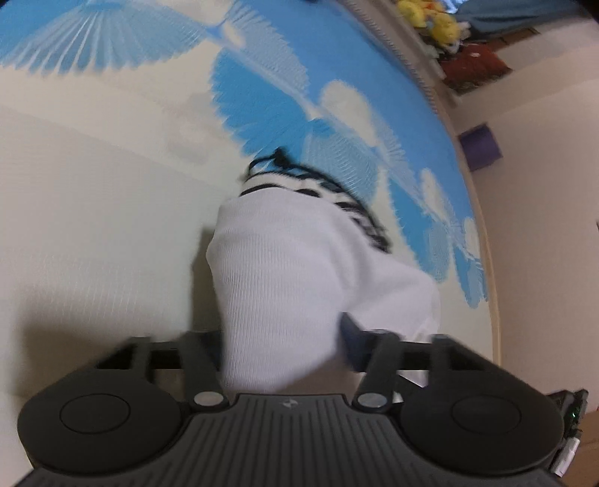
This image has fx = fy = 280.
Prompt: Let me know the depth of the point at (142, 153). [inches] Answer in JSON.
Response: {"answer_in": 6.4}

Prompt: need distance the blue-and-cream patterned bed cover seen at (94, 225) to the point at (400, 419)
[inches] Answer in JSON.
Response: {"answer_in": 6.7}

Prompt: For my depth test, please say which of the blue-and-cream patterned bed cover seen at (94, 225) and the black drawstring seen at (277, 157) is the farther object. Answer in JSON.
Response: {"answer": "black drawstring"}

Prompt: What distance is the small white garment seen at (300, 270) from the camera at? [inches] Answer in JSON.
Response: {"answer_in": 5.2}

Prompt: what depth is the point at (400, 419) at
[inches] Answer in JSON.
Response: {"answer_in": 2.0}

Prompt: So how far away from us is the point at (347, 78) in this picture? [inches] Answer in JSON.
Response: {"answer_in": 17.5}

